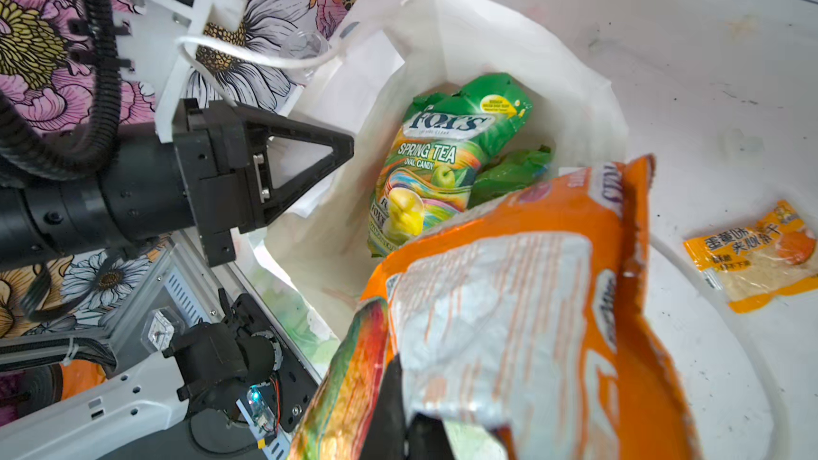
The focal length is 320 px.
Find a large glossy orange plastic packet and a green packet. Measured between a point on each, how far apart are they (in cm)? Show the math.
Large glossy orange plastic packet: at (503, 303), depth ≈ 7.6 cm
Green packet: at (456, 131), depth ≈ 21.5 cm
Gap in the image plane ≈ 6.5 cm
Depth gap = 21.5 - 7.6 = 13.9 cm
Straight-line distance = sqrt(gap in the image plane^2 + depth gap^2) = sqrt(6.5^2 + 13.9^2) = 15.3 cm
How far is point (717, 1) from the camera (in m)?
0.39
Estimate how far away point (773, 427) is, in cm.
29.4
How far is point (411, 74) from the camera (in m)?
0.23
